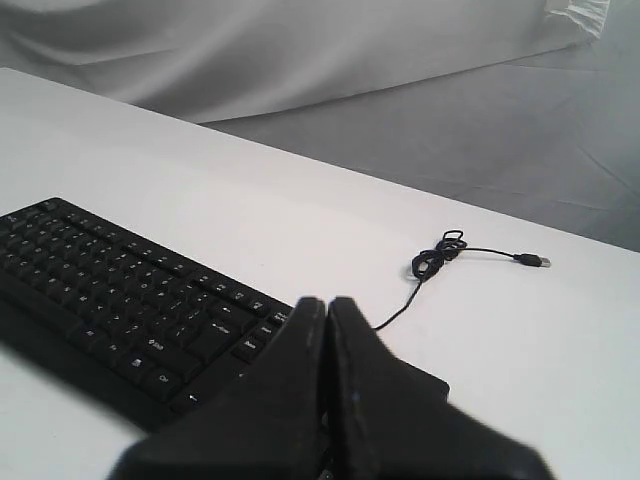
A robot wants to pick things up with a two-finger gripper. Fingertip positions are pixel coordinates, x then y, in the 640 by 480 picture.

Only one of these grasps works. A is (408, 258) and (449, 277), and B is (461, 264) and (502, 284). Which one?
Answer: A

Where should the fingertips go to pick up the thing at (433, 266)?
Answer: [[416, 253], [455, 271]]

